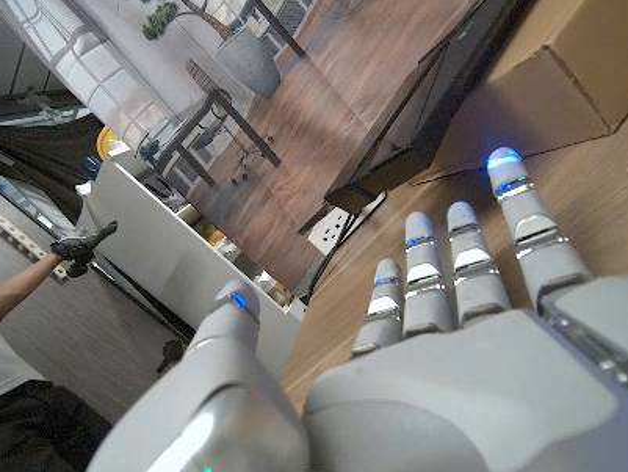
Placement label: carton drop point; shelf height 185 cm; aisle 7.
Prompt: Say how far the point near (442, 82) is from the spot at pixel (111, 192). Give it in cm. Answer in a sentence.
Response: The point near (442, 82) and the spot at pixel (111, 192) sit about 169.2 centimetres from each other.

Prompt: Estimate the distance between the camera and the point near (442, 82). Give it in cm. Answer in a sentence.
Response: The image puts the point near (442, 82) at a depth of 22.4 centimetres.

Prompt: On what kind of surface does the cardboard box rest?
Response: It rests on a brown surface with a wood-like appearance.

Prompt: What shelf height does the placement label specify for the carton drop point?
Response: 185 cm

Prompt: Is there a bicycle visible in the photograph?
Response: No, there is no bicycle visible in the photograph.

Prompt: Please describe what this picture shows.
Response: A grey robotic hand with blue lights on its fingertips is held near a wooden surface with a cardboard box and a black-framed object, while a person wearing a dark glove is partly visible at the left.

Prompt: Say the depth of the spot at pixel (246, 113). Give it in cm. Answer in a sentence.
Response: The distance from the camera to the spot at pixel (246, 113) is 65.4 centimetres.

